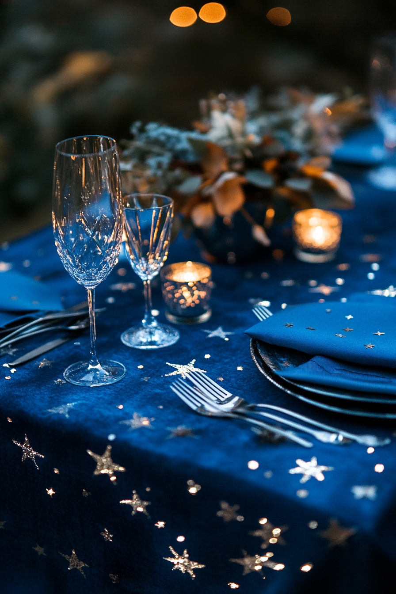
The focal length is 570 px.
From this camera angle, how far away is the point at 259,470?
588 mm

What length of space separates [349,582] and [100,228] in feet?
1.60

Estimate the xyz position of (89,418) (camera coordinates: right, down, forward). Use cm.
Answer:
(-13, 15, 68)

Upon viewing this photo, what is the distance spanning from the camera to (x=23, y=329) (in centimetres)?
86

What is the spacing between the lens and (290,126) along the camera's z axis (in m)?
1.28

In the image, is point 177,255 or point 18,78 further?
point 18,78

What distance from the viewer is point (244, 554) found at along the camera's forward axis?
0.60 m

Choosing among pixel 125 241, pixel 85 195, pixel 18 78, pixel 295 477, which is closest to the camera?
pixel 295 477

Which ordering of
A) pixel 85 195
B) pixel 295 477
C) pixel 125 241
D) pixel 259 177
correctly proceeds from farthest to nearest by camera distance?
pixel 259 177 → pixel 125 241 → pixel 85 195 → pixel 295 477

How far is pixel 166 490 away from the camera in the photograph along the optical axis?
62 centimetres

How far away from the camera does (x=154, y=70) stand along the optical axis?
3328 millimetres

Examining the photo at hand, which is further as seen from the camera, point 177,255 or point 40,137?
point 40,137

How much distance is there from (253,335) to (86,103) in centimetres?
262

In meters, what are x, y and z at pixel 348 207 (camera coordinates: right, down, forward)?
(0.30, -0.18, 1.11)

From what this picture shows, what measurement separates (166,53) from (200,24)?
0.29 metres

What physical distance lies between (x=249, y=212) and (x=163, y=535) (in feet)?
2.12

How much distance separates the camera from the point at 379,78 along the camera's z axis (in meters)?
1.43

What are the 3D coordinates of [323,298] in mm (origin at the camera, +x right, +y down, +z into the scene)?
(218, 3, 981)

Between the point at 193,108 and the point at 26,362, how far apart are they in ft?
9.72

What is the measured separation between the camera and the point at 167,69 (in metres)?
3.38

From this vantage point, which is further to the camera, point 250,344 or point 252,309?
point 252,309

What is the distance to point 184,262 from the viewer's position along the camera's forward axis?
3.52 ft

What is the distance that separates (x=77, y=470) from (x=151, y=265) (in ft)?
1.03
